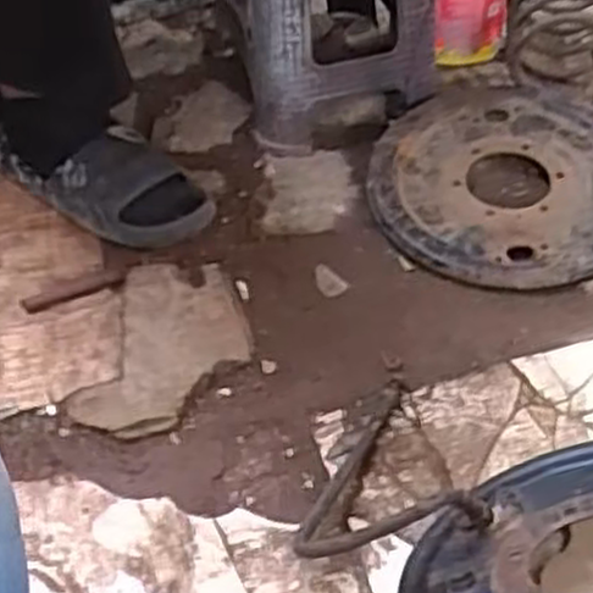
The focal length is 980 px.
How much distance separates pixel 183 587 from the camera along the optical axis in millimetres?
774

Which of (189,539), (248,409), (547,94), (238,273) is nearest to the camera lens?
(189,539)

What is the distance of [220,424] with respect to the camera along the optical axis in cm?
89.2

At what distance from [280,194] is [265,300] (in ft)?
0.52

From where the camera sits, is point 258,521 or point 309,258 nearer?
point 258,521

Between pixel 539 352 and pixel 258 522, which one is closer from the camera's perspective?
pixel 258 522

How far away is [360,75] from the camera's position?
115.0cm

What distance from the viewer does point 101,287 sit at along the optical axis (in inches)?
39.37

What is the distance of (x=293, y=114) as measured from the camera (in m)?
1.14

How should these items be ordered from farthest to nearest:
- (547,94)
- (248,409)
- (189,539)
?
(547,94) > (248,409) > (189,539)

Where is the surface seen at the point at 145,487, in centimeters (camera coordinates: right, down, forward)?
(-13.0, 16.5, 84.9)

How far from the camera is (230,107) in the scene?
4.026 feet

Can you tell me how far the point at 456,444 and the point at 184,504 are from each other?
243mm

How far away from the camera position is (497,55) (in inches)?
50.15

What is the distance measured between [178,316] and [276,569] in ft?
0.95

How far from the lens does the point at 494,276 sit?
1.00m

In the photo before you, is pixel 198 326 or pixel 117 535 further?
pixel 198 326

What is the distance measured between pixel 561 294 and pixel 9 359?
543mm

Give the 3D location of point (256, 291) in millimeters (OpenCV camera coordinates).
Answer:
(-41, -6, 1015)

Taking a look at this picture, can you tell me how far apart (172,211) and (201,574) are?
42.4 cm

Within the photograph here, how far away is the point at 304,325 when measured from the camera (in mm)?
992

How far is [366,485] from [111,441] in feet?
0.76

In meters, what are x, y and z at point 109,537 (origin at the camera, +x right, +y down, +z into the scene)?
(-0.154, 0.198, 0.810)
